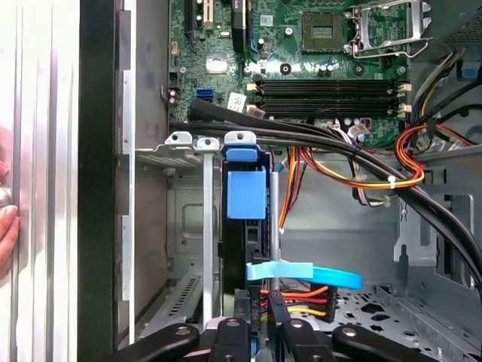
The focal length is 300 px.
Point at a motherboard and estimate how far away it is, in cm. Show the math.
Location: (276, 59)
Endpoints: (169, 65), (408, 75)
Size in pixels = sqrt((408 - 169)^2 + (75 - 65)^2) = 239 px
Real size ≈ 24.5 cm
Distance from the camera = focal length * real size / size in pixels = 300 * 24.5 / 239 = 30.8 cm
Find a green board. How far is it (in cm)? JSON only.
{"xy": [272, 15], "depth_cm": 30.7}
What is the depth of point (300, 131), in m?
0.241
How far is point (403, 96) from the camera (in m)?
0.289
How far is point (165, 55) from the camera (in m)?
0.300
